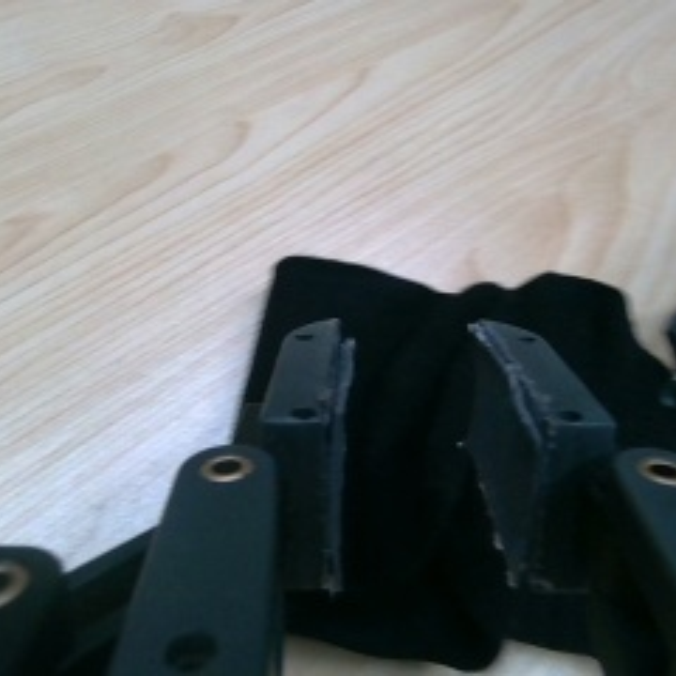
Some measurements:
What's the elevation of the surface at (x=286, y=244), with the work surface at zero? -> 0 mm
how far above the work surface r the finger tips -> 43 mm
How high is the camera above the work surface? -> 136 mm
